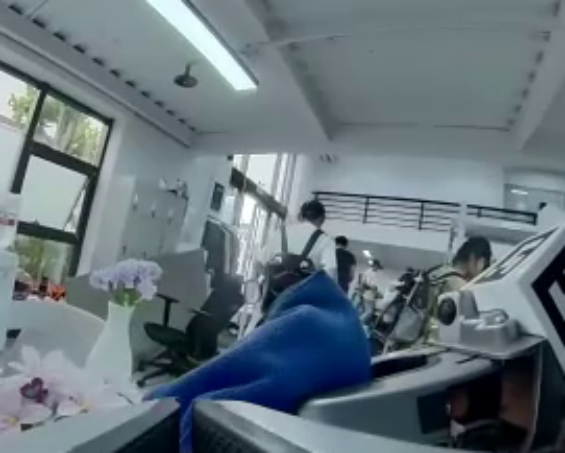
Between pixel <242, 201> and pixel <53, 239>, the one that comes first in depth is pixel <53, 239>.
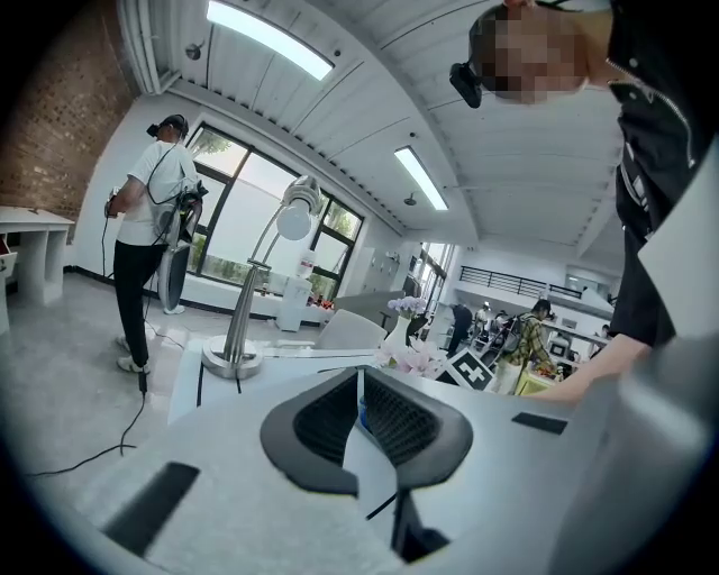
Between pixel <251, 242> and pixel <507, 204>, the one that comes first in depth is pixel <507, 204>.
